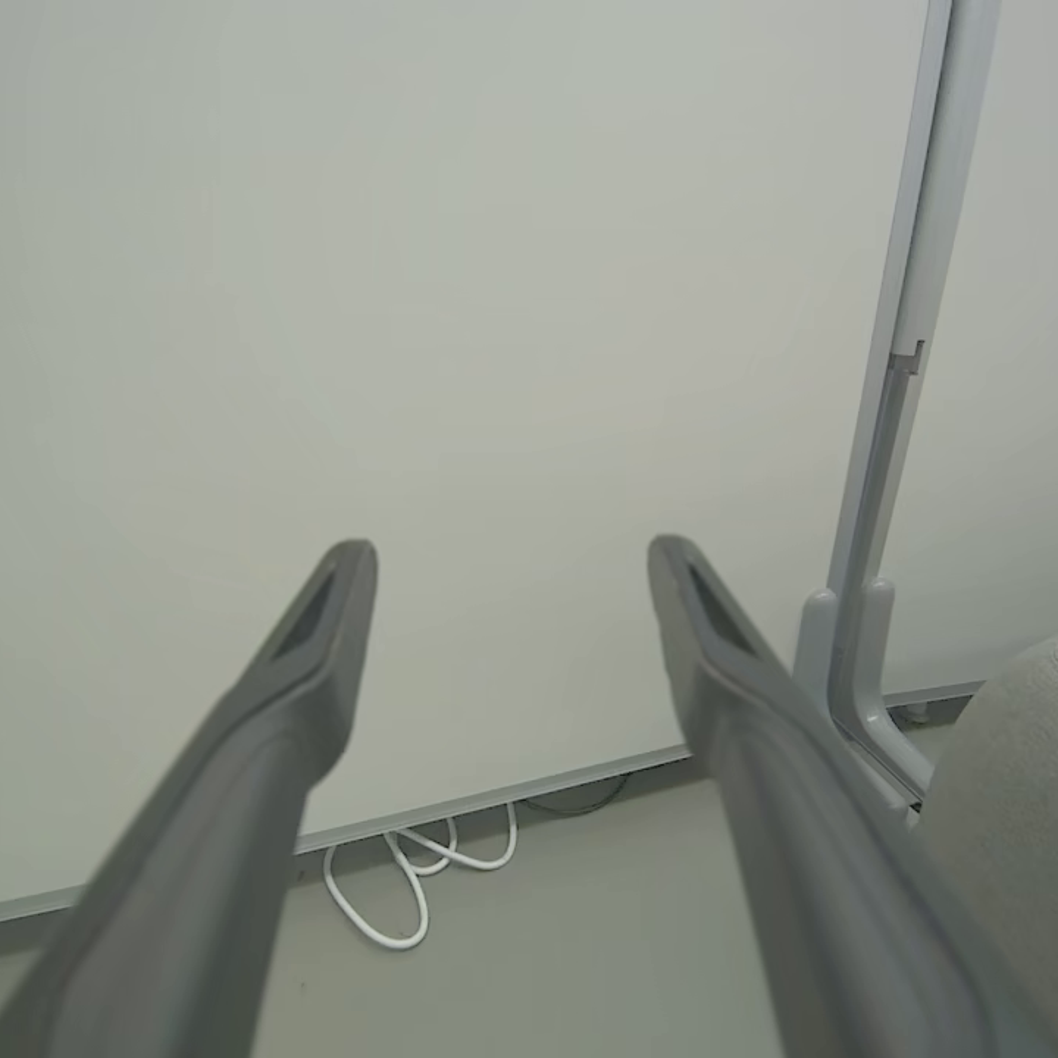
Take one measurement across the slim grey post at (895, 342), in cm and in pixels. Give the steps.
Physical size ≈ 69.6 cm
Edge pixels: (860, 743), (920, 61)
Size in the image = √((920 − 860)² + (743 − 61)²) = 685 px
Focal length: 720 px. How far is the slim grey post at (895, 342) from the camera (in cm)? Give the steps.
Depth = focal length × physical size / size in the image = 720 × 69.6 / 685 = 73.2 cm
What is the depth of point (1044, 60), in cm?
62.7
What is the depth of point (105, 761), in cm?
57.1
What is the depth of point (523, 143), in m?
0.518
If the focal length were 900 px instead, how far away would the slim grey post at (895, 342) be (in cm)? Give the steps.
Depth = focal length × physical size / size in the image = 900 × 69.6 / 685 = 91.4 cm
